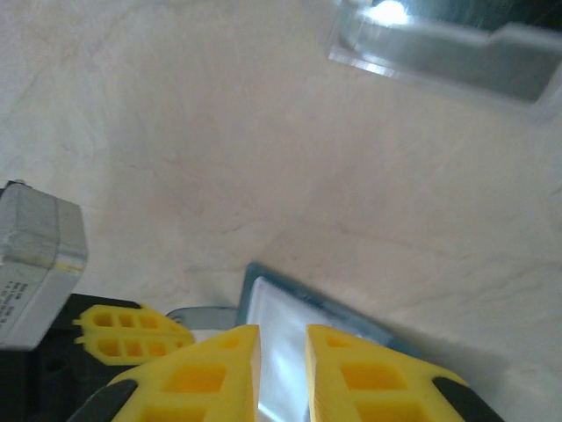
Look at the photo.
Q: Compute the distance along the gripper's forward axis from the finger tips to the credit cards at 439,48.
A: The credit cards at 439,48: 0.099 m.
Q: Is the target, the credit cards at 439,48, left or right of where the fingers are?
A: Right.
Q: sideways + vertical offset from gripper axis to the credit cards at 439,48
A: Go 0.069 m to the right and 0.070 m up.
